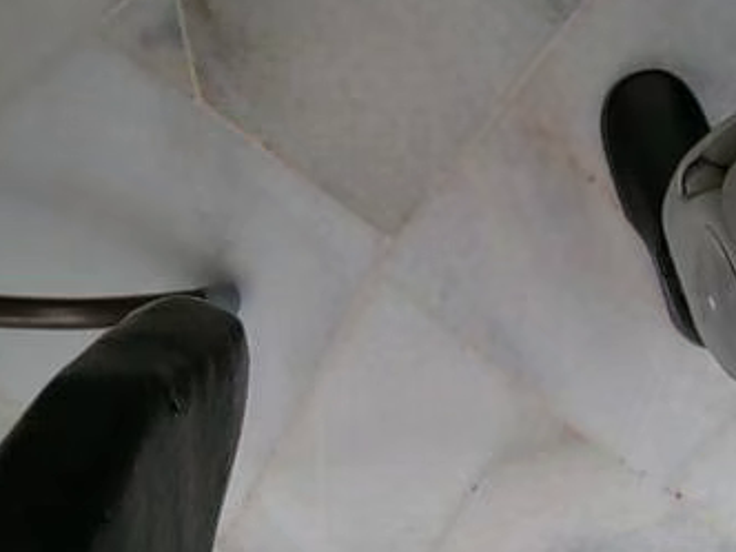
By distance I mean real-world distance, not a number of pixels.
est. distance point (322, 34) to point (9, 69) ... 0.24 m
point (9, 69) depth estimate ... 0.68 m
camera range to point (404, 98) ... 0.63 m
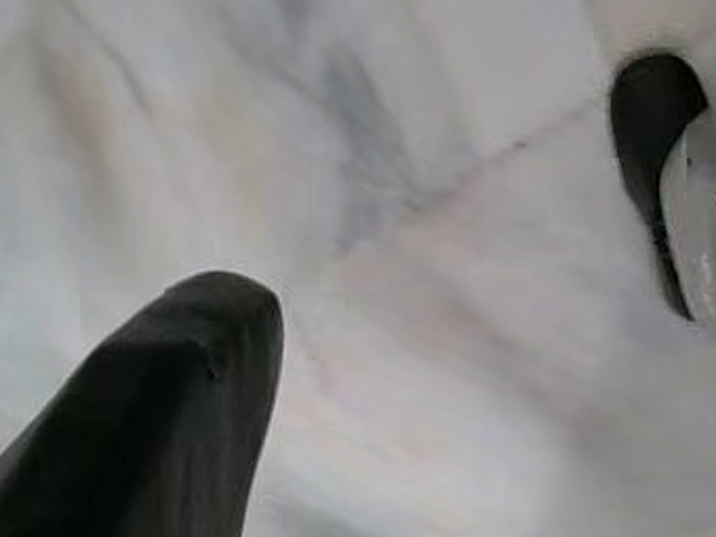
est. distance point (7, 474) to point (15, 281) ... 0.75 m
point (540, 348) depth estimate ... 0.65 m
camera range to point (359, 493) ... 0.72 m
